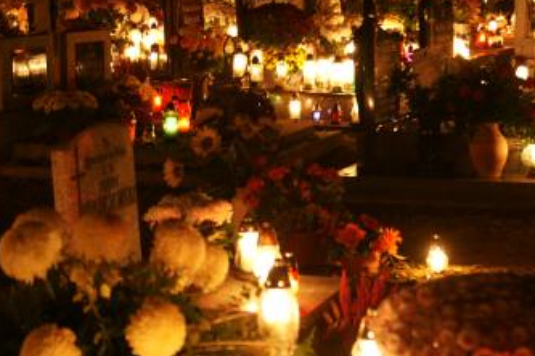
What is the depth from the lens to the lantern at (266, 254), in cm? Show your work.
Opposite edges: (268, 223), (259, 283)
Actual size across the view ≈ 23.0 cm
Size in pixels = sqrt((268 - 259)^2 + (283 - 223)^2) = 61 px
Focal length ≈ 1390 px
Distance from the camera = focal length * actual size / size in pixels = 1390 * 23.0 / 61 = 524.1 cm
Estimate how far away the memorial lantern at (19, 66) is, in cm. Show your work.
Opposite edges: (21, 54), (21, 79)
Actual size across the view ≈ 17.6 cm
Size in pixels = 79 - 54 = 25 px
Distance from the camera = focal length * actual size / size in pixels = 1390 * 17.6 / 25 = 978.6 cm
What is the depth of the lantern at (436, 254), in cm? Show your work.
Opposite edges: (437, 234), (437, 273)
Actual size across the view ≈ 18.1 cm
Size in pixels = 273 - 234 = 39 px
Distance from the camera = focal length * actual size / size in pixels = 1390 * 18.1 / 39 = 645.1 cm
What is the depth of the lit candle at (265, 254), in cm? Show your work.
Opposite edges: (269, 226), (260, 284)
Actual size across the view ≈ 22.2 cm
Size in pixels = sqrt((269 - 260)^2 + (284 - 226)^2) = 59 px
Distance from the camera = focal length * actual size / size in pixels = 1390 * 22.2 / 59 = 523.0 cm
